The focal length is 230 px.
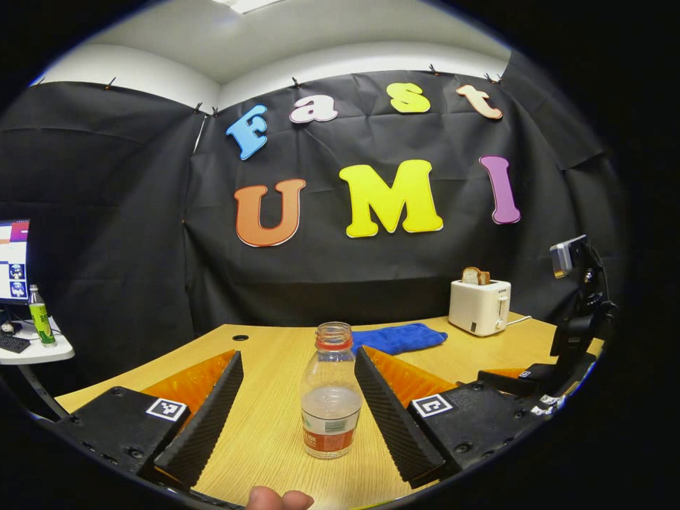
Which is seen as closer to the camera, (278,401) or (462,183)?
(278,401)

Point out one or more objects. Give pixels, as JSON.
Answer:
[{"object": "water bottle", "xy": [331, 397]}]

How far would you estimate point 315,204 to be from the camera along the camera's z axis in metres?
0.728

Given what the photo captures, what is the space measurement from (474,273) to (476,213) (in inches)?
11.06

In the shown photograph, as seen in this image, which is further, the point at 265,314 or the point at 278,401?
the point at 265,314

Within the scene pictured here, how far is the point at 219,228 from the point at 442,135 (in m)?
0.984

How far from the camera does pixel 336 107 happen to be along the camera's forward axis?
0.759 meters

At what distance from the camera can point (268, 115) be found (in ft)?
2.633

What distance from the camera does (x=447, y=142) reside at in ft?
2.360

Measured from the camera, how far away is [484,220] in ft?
2.313

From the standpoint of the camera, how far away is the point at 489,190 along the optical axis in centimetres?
70.5

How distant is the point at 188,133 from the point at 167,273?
2.784 feet

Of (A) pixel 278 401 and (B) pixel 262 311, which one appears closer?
(A) pixel 278 401

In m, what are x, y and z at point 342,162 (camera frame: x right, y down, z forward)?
(0.019, -0.360, 0.722)

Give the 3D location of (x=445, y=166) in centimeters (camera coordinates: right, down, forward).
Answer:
(39.8, -36.0, 71.1)

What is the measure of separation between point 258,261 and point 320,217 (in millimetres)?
271

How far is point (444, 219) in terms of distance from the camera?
0.706 metres

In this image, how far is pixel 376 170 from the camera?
716 millimetres
